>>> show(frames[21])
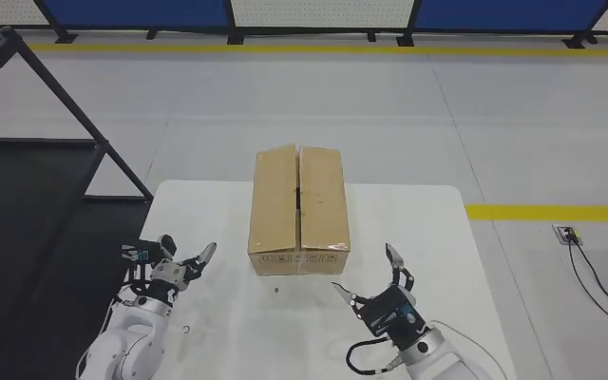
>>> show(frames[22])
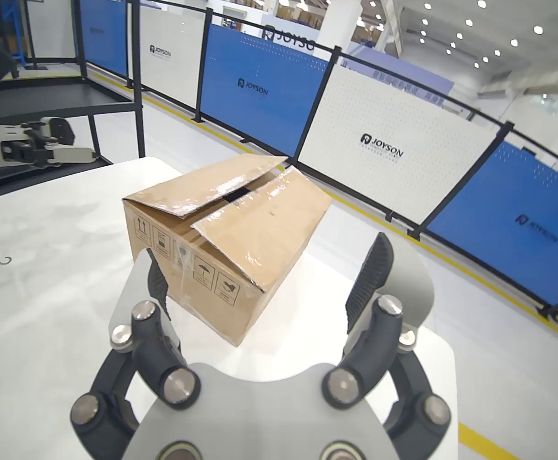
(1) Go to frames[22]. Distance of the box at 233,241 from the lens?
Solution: 0.27 m.
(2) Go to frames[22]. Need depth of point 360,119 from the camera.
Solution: 2.10 m.
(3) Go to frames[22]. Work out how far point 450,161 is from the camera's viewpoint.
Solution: 1.96 m.
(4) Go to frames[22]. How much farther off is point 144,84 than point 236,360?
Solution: 2.45 m.
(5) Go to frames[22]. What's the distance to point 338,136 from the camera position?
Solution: 2.25 m.
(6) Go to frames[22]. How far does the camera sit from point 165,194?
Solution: 0.30 m.
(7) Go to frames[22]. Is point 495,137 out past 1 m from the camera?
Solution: Yes.
